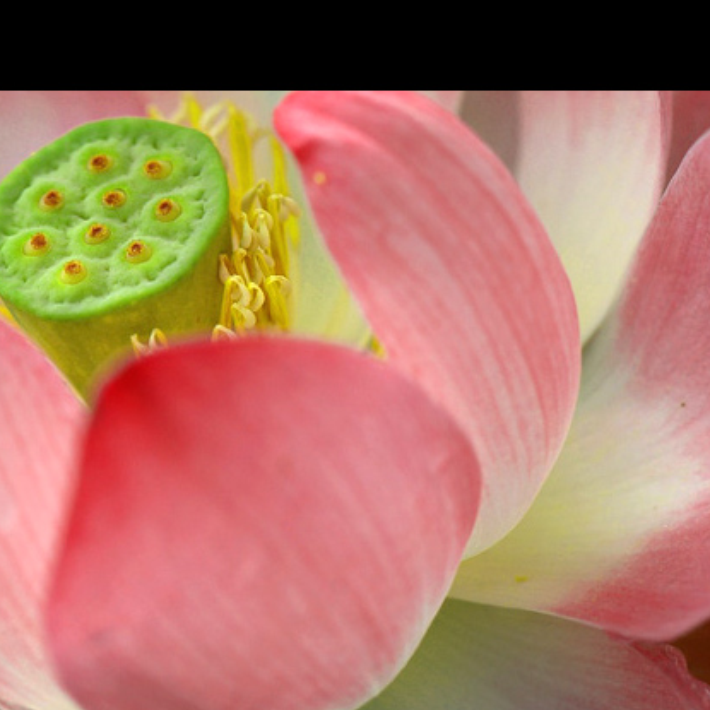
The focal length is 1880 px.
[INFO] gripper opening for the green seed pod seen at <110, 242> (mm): 32
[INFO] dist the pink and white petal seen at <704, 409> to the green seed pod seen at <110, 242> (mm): 77
